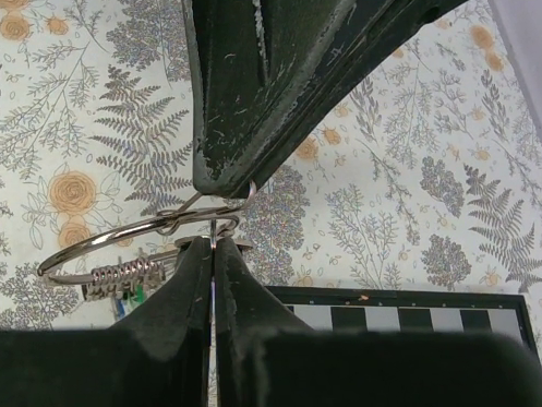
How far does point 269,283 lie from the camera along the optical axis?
0.438m

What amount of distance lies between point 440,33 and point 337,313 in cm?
42.9

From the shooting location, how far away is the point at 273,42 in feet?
0.439

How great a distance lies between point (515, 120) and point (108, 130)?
1.719 feet

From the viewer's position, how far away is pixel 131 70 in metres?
0.450

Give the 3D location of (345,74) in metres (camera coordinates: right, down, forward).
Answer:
(0.021, -0.037, 0.138)

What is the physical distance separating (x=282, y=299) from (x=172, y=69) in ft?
0.828

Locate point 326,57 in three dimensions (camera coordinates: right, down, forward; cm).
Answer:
(1.4, -3.9, 12.7)

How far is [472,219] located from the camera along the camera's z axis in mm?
563

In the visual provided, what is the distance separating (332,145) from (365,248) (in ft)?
0.375

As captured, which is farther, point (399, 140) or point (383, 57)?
point (399, 140)

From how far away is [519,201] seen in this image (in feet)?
1.981

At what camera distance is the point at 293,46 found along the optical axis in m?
0.130

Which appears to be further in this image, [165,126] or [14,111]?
[165,126]

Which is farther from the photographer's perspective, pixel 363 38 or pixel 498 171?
pixel 498 171

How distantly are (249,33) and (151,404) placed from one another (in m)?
0.118

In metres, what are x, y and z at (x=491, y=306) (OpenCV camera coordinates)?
(0.219, 0.103, 0.504)

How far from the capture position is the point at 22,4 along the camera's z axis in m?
0.426

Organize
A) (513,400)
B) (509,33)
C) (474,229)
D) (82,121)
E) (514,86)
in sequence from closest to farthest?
(513,400)
(82,121)
(474,229)
(514,86)
(509,33)

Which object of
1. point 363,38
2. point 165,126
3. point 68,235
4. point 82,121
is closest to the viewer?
point 363,38

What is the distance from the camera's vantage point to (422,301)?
473mm

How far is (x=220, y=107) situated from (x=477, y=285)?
0.472m

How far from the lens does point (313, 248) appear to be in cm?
46.7
